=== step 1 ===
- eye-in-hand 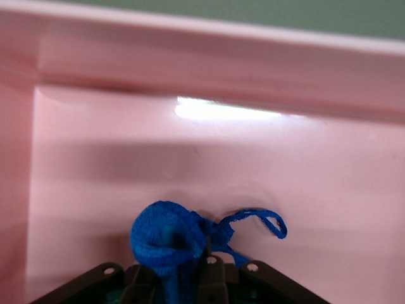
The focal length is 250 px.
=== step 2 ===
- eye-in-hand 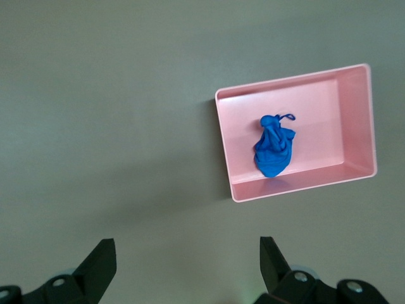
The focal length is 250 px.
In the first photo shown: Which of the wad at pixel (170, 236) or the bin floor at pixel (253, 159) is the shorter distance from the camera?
wad
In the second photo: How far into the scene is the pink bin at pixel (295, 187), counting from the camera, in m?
0.539
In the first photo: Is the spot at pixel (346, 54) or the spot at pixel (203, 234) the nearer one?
spot at pixel (346, 54)
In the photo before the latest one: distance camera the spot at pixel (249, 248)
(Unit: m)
0.175
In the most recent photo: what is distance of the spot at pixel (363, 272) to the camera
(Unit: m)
0.666
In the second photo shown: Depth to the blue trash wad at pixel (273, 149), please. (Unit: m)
0.572
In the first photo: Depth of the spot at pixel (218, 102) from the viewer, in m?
0.166
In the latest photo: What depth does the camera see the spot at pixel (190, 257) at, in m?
0.638
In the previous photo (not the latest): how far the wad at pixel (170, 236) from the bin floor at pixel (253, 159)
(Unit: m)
0.078
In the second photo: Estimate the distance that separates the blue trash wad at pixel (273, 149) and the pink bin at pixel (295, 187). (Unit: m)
0.099
